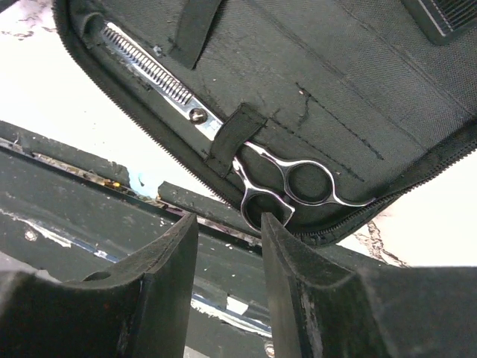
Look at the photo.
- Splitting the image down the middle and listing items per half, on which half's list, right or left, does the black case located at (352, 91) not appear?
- Left.
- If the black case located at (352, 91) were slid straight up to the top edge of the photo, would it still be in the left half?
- No.
